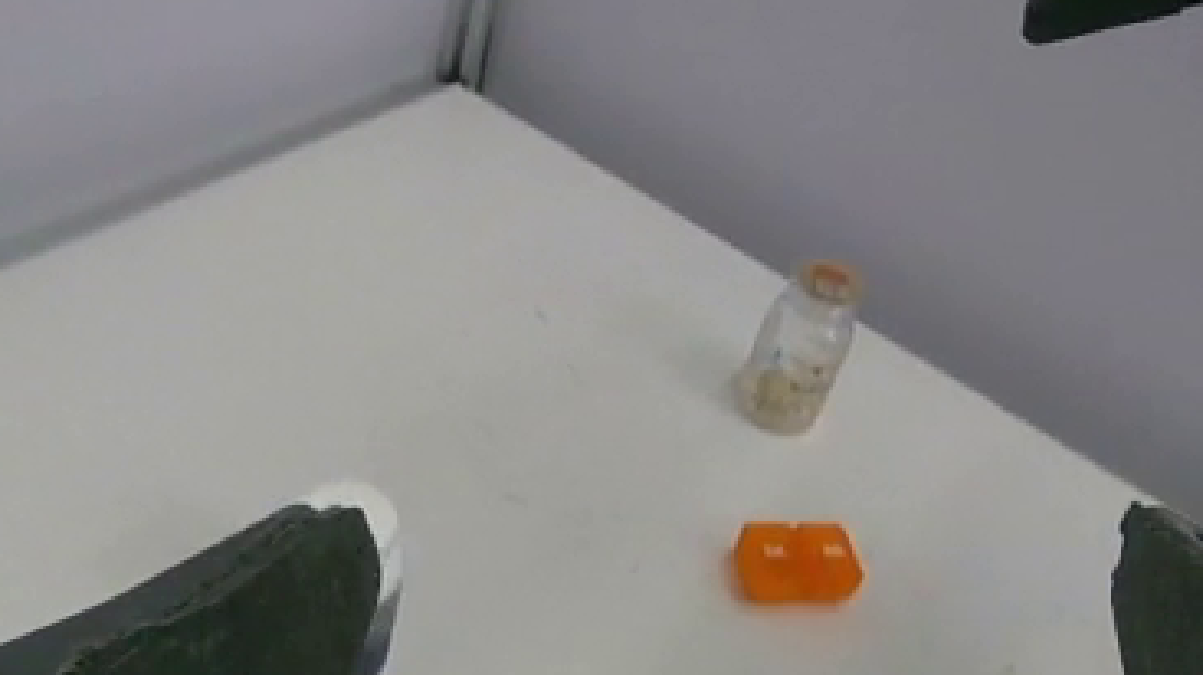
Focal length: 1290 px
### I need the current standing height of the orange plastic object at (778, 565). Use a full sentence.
As it sits, the orange plastic object at (778, 565) is 1.0 inches tall.

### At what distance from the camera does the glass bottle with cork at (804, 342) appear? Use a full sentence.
The z-distance from the camera to the glass bottle with cork at (804, 342) is 27.8 inches.

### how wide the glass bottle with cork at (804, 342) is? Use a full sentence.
From the image, the width of the glass bottle with cork at (804, 342) is estimated at 1.9 inches.

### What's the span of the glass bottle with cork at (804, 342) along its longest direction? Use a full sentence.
The actual length of the glass bottle with cork at (804, 342) is close to 4.0 inches.

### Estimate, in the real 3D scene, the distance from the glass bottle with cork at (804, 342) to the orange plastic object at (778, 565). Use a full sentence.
As the crow flies, the glass bottle with cork at (804, 342) to the orange plastic object at (778, 565) is 5.3 inches.

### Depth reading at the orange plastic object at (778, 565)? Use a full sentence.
The distance from the camera to the orange plastic object at (778, 565) comes out to 24.9 inches.

